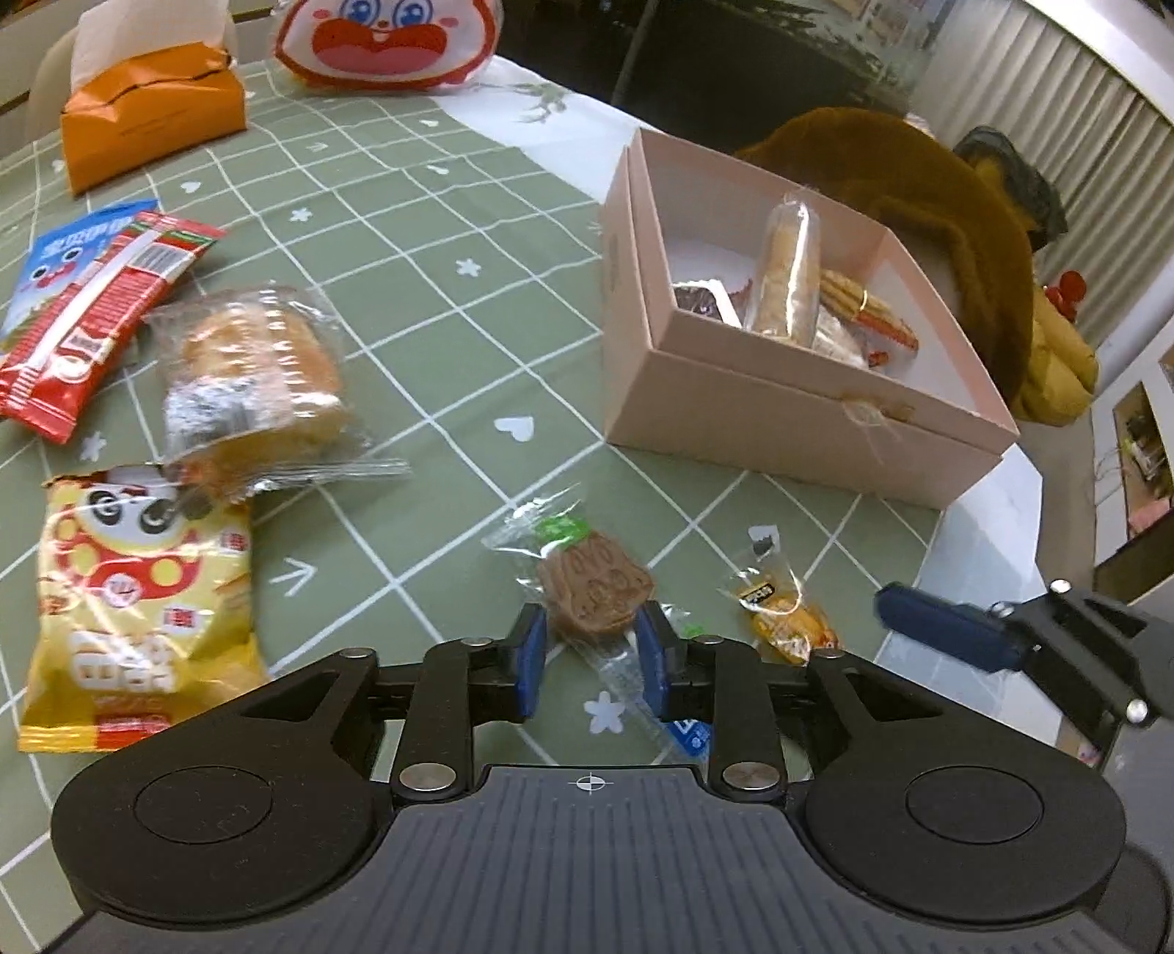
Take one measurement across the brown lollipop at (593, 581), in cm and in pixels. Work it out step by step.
Actual size ≈ 3.0 cm
Opposite edges: (573, 544), (621, 632)
Size in pixels = √((621 - 573)² + (632 - 544)²) = 100 px
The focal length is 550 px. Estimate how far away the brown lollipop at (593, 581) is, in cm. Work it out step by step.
Distance from the camera = focal length × actual size / size in pixels = 550 × 3.0 / 100 = 16.5 cm
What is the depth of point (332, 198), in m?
0.27
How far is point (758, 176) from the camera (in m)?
0.30
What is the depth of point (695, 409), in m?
0.20
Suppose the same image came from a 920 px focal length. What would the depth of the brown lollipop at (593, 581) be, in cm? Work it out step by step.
Distance from the camera = focal length × actual size / size in pixels = 920 × 3.0 / 100 = 27.6 cm
